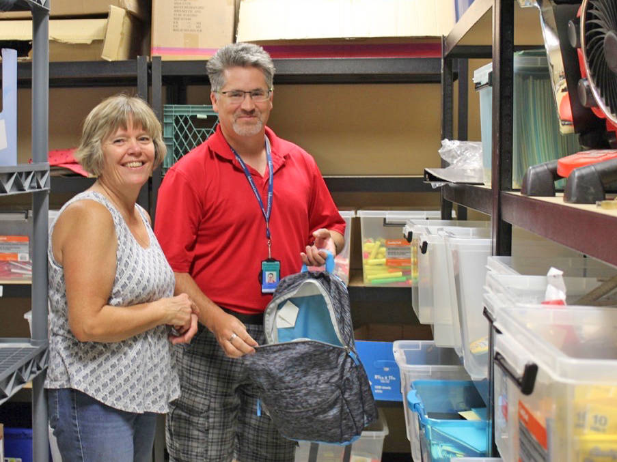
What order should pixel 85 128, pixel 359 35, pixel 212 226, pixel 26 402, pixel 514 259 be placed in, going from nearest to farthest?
pixel 514 259 < pixel 85 128 < pixel 212 226 < pixel 359 35 < pixel 26 402

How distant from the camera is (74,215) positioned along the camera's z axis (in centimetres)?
171

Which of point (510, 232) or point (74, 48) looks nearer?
point (510, 232)

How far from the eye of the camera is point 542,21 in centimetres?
138

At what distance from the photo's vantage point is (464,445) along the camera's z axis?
1750mm

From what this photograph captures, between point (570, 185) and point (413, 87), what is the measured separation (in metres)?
2.57

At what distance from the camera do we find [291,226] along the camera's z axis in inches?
92.6

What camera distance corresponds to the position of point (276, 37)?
2994 millimetres

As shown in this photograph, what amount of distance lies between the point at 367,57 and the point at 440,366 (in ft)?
4.58

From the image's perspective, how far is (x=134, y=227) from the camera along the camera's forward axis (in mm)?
1931

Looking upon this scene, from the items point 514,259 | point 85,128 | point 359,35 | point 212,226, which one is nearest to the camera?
point 514,259

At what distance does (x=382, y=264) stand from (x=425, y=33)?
1006mm

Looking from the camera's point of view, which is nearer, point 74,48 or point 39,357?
point 39,357

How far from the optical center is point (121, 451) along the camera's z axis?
5.88 ft

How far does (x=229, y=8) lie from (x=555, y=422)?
2.69 m

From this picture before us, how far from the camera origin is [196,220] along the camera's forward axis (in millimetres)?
2235

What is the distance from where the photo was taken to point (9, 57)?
5.33 feet

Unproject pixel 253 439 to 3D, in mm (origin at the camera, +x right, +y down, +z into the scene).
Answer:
(-184, 695, 2344)

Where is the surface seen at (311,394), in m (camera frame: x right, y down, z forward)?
(0.01, 0.47, 2.02)

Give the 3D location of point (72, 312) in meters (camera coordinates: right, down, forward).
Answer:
(-0.57, 0.20, 1.69)

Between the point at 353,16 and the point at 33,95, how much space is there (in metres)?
1.69

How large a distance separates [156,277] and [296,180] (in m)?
0.71

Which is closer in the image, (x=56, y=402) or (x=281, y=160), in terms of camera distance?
(x=56, y=402)
